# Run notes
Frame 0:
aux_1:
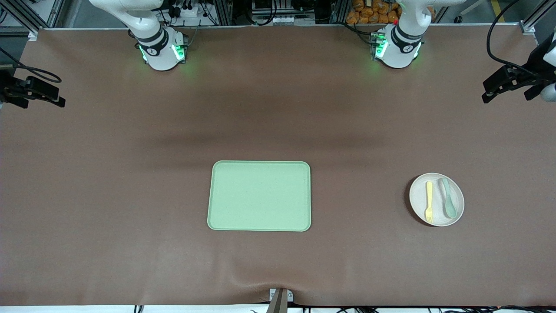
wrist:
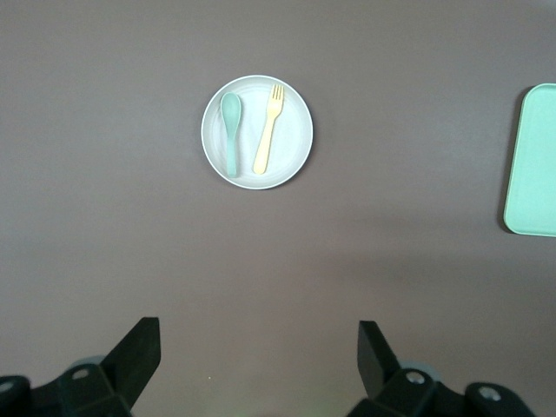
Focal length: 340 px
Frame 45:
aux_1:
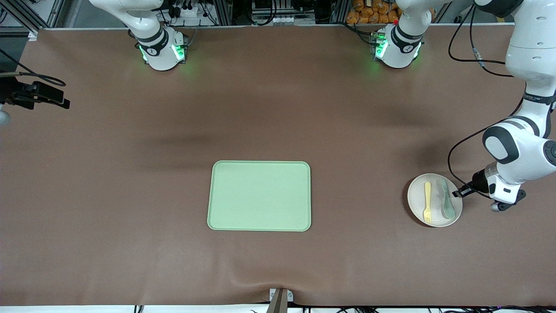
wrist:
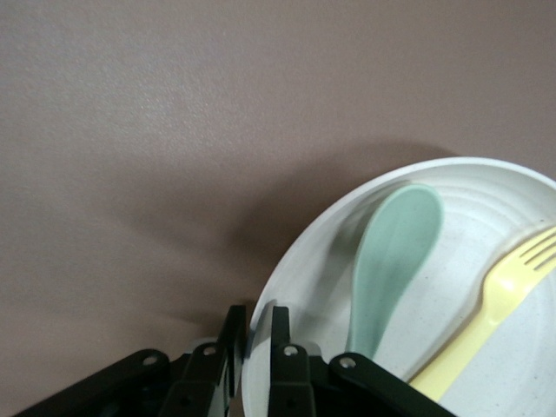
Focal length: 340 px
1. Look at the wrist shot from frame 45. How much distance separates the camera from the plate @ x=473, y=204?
160 millimeters
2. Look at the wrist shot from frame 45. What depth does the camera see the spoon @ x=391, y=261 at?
157 millimeters
